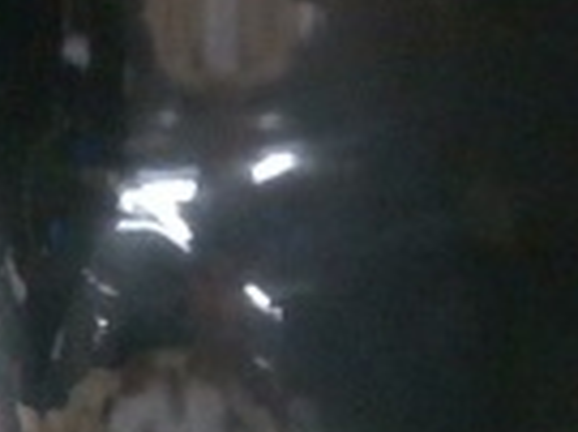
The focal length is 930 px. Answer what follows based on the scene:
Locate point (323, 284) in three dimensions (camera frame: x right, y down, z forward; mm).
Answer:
(2, 4, 54)

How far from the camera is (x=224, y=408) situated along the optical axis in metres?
0.055

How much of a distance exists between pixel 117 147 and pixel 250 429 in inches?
0.75

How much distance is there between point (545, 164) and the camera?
0.053m

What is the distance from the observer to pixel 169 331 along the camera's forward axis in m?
0.056

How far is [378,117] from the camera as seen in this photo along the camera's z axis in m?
0.053

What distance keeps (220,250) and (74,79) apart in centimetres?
1.5

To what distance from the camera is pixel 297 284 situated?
0.177 ft

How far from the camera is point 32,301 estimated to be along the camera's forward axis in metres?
0.060

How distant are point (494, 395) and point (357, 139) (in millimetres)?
17

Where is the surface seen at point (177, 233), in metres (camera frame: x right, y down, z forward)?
(-0.007, 0.001, 0.056)

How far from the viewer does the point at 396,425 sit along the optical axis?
54 millimetres

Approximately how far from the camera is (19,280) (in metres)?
0.061

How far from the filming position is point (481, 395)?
0.176 feet

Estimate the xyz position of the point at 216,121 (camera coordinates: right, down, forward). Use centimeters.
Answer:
(-0.4, -0.5, 5.5)
